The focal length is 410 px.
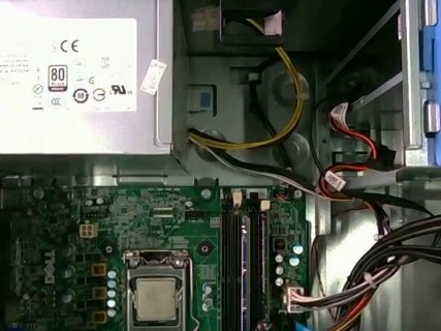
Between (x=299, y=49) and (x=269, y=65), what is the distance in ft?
0.119

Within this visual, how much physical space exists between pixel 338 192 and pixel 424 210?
0.065 meters

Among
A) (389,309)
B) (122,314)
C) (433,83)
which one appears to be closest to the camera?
(433,83)

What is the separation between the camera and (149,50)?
0.618 feet

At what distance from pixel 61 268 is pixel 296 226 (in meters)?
0.189

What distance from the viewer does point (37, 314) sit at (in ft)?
1.028

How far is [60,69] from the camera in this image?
187 millimetres

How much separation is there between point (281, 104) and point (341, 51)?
2.42 inches

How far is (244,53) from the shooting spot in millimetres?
336

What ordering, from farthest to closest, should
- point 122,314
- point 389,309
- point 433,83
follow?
point 389,309, point 122,314, point 433,83

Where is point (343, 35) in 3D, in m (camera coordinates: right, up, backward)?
(0.083, 0.087, -0.278)

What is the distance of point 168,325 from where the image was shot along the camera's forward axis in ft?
1.015

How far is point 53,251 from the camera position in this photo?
31.8 centimetres

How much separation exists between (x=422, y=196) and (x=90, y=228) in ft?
0.816

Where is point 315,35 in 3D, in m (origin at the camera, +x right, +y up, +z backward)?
(0.064, 0.087, -0.280)

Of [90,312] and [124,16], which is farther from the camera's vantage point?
[90,312]

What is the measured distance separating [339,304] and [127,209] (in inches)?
6.84

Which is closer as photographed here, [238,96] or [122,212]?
[122,212]

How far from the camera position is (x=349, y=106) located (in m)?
0.272

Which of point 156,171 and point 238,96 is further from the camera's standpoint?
point 238,96

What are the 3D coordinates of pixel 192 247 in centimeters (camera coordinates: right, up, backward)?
(-2.2, -6.5, -32.1)

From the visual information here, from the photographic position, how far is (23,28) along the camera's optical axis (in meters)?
0.188

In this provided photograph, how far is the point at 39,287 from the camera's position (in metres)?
0.315
